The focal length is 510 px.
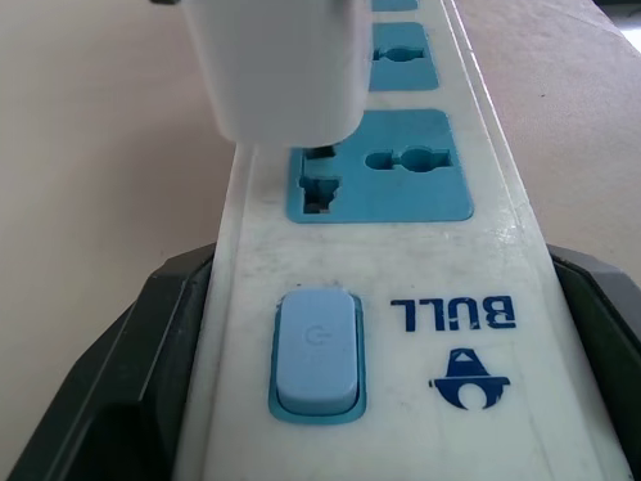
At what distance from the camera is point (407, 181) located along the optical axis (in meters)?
0.097

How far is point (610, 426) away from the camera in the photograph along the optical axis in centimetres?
6.7

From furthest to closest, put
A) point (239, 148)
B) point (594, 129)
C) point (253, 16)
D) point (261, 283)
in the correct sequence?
point (594, 129), point (239, 148), point (261, 283), point (253, 16)

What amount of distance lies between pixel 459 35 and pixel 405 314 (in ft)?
0.307

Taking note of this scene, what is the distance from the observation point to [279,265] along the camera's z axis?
0.282 ft

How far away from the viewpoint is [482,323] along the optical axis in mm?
77

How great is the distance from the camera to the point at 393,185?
9.6 cm

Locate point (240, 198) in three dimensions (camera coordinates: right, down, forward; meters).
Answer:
(-0.015, -0.008, 0.098)

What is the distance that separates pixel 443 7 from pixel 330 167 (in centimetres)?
8.2

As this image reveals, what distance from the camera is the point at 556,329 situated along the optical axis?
7.6 centimetres

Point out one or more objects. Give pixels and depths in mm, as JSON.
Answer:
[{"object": "power strip", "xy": [427, 281], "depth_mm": 82}]

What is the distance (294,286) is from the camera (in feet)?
0.273

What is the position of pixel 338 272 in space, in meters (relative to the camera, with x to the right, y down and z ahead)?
(0.003, 0.005, 0.085)

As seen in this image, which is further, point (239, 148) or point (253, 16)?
point (239, 148)

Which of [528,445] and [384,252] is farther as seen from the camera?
[384,252]

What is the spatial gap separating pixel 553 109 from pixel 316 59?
131 mm

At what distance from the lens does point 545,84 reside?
177mm

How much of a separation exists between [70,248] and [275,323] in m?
0.081
